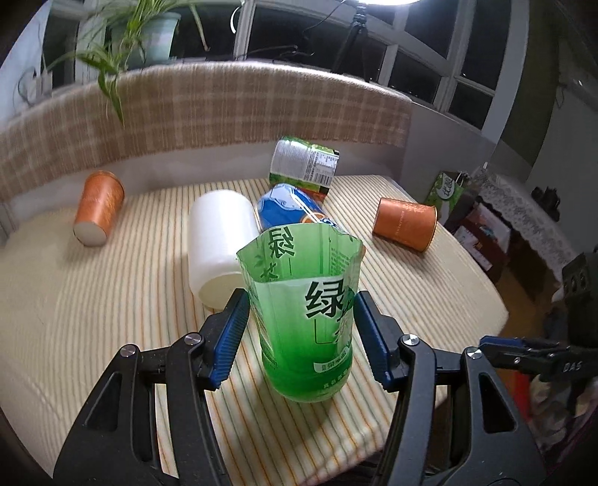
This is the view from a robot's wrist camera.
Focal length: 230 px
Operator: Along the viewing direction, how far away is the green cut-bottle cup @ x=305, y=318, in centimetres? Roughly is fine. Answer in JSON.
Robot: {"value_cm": 9}
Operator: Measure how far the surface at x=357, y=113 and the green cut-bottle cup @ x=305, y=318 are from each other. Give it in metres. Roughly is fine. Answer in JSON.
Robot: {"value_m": 0.43}
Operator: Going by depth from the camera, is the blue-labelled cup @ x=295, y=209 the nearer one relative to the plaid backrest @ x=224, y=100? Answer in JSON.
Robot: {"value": true}
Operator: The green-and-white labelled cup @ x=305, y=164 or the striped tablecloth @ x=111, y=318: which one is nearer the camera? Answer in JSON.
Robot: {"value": "striped tablecloth"}
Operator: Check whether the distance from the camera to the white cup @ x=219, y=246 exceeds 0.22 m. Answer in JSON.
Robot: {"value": false}
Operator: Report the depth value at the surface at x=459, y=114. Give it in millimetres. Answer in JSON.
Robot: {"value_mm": 1504}
